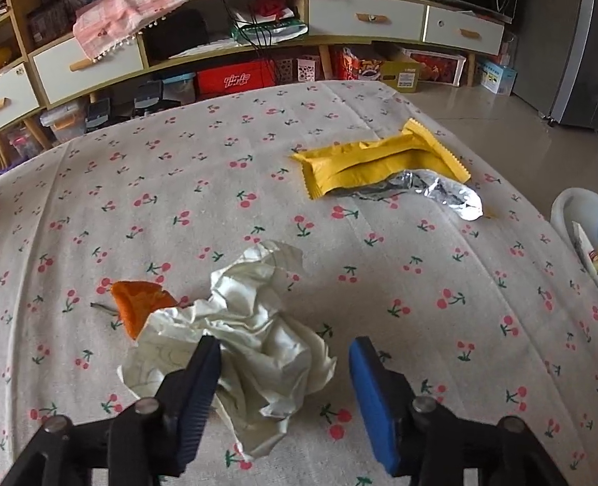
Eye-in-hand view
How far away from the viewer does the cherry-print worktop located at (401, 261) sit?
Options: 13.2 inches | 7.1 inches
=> 7.1 inches
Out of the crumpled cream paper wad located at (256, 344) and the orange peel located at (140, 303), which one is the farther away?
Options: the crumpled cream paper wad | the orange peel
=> the orange peel
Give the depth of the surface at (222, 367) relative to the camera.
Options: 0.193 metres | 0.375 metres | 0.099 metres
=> 0.099 metres
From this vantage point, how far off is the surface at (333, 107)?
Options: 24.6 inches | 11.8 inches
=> 11.8 inches
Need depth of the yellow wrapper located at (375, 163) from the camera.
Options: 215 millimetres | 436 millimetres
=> 215 millimetres
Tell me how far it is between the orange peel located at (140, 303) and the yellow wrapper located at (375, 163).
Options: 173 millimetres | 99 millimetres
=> 173 millimetres
